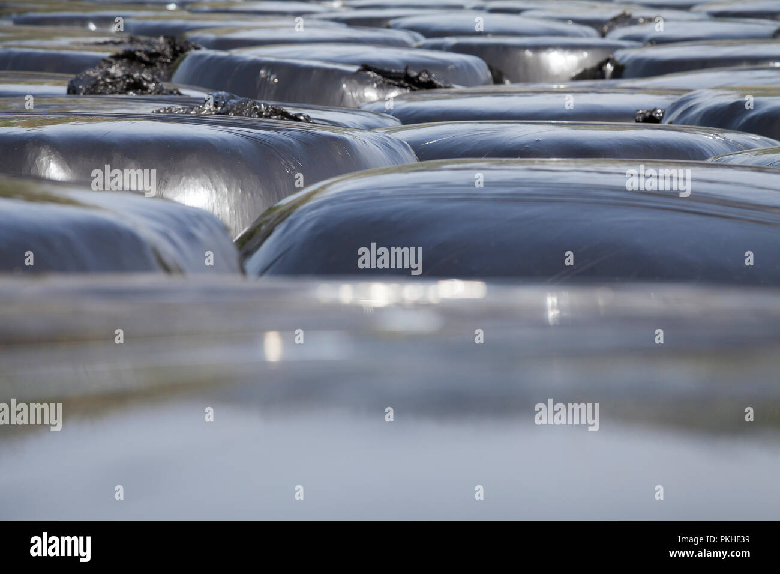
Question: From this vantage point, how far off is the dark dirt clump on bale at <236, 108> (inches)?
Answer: It's roughly 171.1in from the lens.

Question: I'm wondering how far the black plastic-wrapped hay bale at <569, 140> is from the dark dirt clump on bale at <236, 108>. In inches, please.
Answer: Somewhere around 42.3in.

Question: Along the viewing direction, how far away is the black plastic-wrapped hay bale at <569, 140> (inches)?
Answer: 156.6in from the camera.

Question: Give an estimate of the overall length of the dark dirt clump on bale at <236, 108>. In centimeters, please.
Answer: It's about 49.5cm long.

